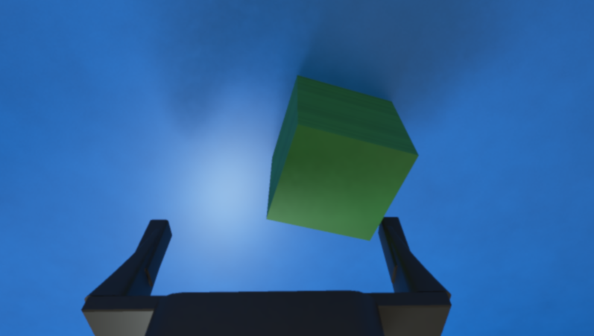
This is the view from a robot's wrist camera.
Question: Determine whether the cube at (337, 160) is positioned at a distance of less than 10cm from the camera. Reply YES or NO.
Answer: NO

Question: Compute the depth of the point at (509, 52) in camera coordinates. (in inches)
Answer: 6.4in

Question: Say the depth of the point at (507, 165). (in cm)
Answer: 19.7cm

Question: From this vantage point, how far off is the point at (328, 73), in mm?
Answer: 167mm

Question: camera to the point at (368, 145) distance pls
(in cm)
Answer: 13.5cm

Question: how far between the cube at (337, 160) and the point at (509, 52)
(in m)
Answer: 0.095m

